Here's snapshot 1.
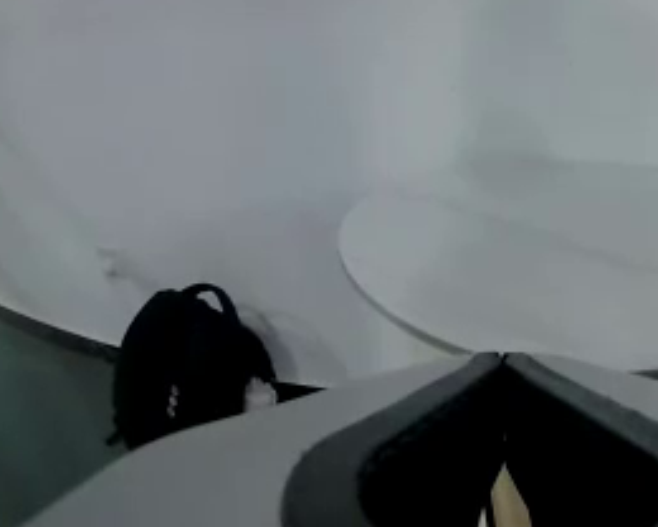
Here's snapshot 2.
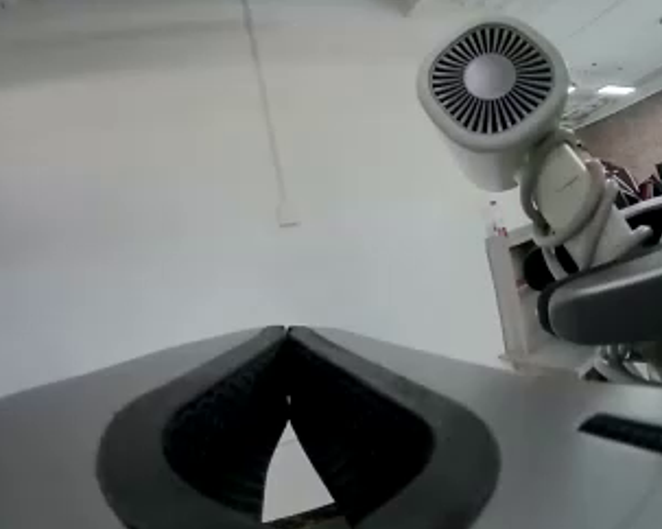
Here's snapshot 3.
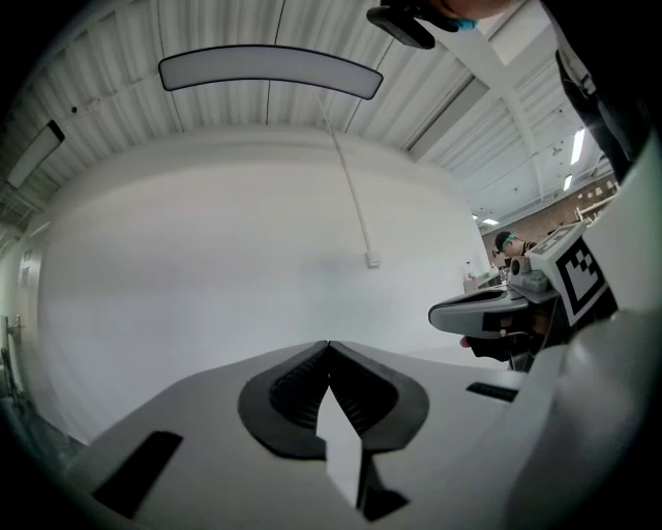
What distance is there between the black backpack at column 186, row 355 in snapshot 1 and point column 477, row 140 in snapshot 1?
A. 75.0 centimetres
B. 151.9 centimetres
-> A
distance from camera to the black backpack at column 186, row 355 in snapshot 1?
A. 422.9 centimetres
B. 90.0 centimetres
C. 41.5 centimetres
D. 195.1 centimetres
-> B
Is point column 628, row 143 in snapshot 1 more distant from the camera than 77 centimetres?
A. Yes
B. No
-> B
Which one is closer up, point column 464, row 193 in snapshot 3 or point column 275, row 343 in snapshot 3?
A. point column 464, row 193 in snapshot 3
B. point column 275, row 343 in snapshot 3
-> B
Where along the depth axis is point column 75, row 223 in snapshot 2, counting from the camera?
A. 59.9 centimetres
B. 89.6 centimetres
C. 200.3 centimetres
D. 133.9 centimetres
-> B
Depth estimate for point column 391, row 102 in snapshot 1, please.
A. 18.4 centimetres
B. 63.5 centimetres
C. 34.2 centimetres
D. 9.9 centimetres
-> B
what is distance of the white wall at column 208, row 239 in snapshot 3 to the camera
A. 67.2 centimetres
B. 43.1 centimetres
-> A
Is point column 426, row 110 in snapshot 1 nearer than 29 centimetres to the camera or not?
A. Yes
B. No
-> B
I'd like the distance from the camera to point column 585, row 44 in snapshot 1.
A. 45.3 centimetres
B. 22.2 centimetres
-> A
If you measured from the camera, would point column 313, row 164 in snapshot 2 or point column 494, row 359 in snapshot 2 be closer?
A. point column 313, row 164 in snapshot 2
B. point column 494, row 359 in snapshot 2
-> A
